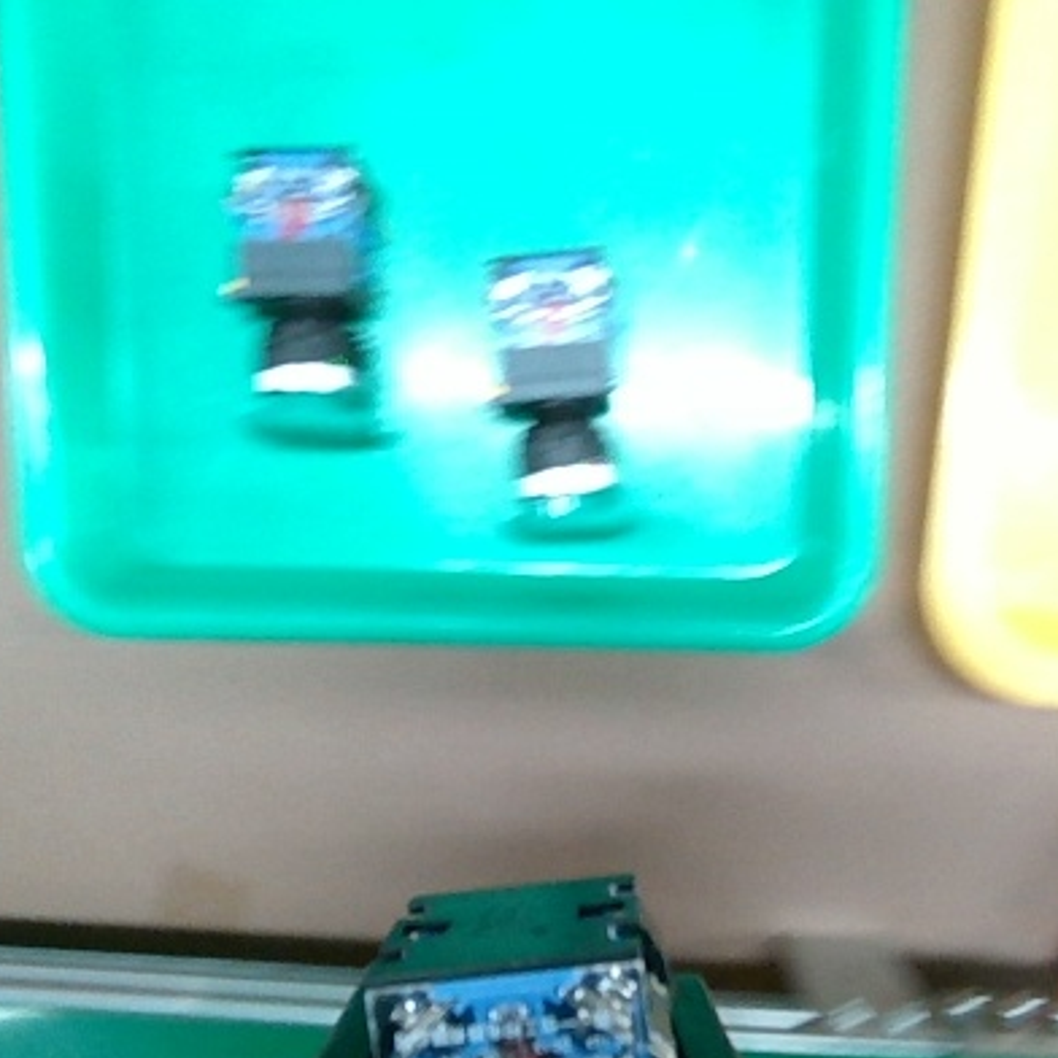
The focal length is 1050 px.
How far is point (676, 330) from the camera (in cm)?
31.4
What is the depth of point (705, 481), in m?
0.319
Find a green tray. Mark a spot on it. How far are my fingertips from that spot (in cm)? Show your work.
Where the fingertips would meet: at (545, 1029), depth ≈ 16.4 cm
Green tray: at (705, 138), depth ≈ 30.6 cm
Ahead = object depth − fingertip depth = 30.6 − 16.4 = 14.2 cm
Right of the fingertips ≈ 3.8 cm
Down from the fingertips ≈ -21.0 cm
Total distance = √(ahead² + right² + down²) = √(14.2² + 3.8² + (-21.0)²) = 25.6 cm
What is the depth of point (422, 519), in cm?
32.4
